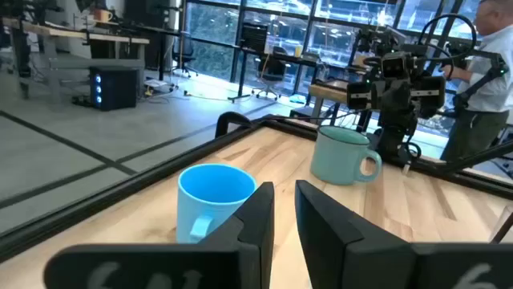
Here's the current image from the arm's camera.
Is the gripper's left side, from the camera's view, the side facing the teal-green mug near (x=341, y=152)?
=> no
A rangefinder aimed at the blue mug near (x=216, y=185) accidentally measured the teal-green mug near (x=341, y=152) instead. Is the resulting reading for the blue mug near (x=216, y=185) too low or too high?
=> too high
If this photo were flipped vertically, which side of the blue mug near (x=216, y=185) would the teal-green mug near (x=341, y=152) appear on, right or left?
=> right
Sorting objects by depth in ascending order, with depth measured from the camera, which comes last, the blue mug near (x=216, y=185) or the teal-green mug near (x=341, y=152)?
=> the teal-green mug
